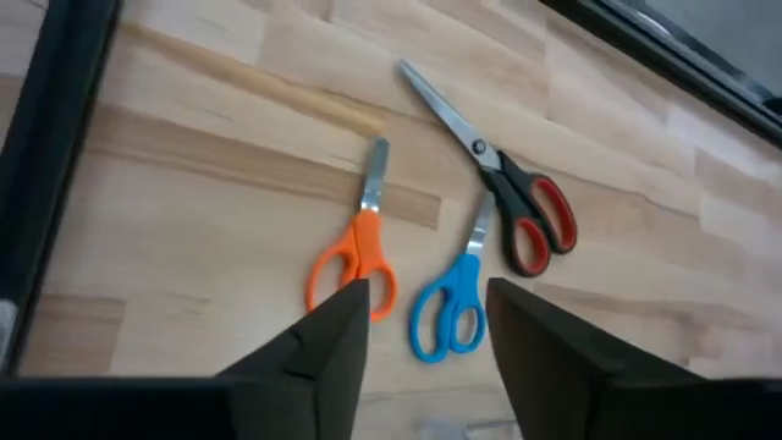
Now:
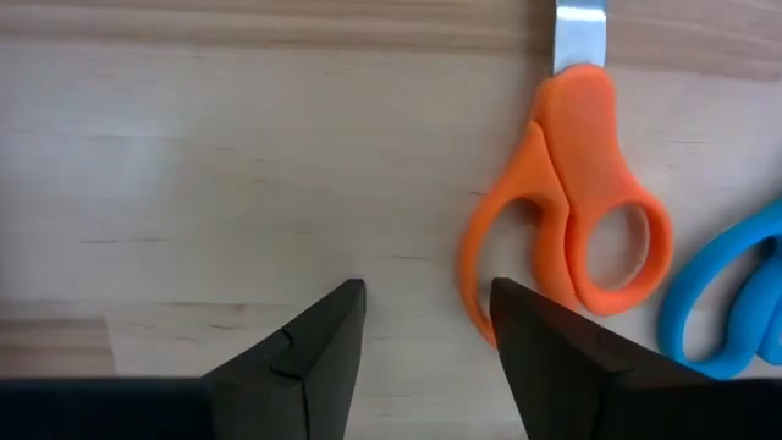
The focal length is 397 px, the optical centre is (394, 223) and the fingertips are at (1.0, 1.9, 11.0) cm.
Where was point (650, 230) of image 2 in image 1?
[392, 281]
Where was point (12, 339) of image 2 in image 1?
[60, 307]
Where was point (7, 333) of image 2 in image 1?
[59, 303]
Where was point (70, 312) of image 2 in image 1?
[106, 294]
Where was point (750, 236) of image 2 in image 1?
[437, 286]
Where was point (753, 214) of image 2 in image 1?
[438, 279]
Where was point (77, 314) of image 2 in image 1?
[110, 296]
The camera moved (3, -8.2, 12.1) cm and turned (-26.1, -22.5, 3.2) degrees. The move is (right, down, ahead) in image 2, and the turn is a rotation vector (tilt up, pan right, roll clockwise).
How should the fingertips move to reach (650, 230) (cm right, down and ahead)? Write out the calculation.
Match in image 1: (392, 281)
Lens distortion: small
Without the rotation = (392, 281) rotated by (26.1, 22.5, -3.2) degrees = (561, 85)
Parallax in y = 85 - 230 = -145 px
Pixels from centre = 85 - 223 = -138 px
Depth = (focal length · move down - pixels from centre · move ahead) / parallax = (397 · (-8.2) - (-138) · 12.1) / (-145) = (-3255.4 - (-1669.8)) / (-145) = -1585.6 / (-145) = 10.9 cm
Right of the camera = (x - centre x) · depth / focal length = (650 - 394) · 10.9 / 397 = 7.0 cm
Down from the camera = (y - centre y) · depth / focal length = (230 - 223) · 10.9 / 397 = 0.2 cm
Offset = (right, down, depth) - fingertips = (7.0, 0.2, 10.9) - (1.0, 1.9, 11.0) = (6.0, -1.7, -0.1) cm
Between the fingers? no
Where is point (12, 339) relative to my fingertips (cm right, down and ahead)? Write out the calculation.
Match in image 1: (60, 307)
Lens distortion: small
Without the rotation = (60, 307) rotated by (26.1, 22.5, -3.2) degrees = (268, 134)
Parallax in x = 268 - 12 = 256 px
Pixels from centre = 268 - 394 = -126 px
Depth = (focal length · move right - pixels from centre · move ahead) / parallax = (397 · 3 - (-126) · 12.1) / 256 = (1191 - (-1524.6)) / 256 = 2715.6 / 256 = 10.6 cm
Right of the camera = (x - centre x) · depth / focal length = (12 - 394) · 10.6 / 397 = -10.2 cm
Down from the camera = (y - centre y) · depth / focal length = (339 - 223) · 10.6 / 397 = 3.1 cm
Offset = (right, down, depth) - fingertips = (-10.2, 3.1, 10.6) - (1.0, 1.9, 11.0) = (-11.2, 1.2, -0.4) cm
Between the fingers? no
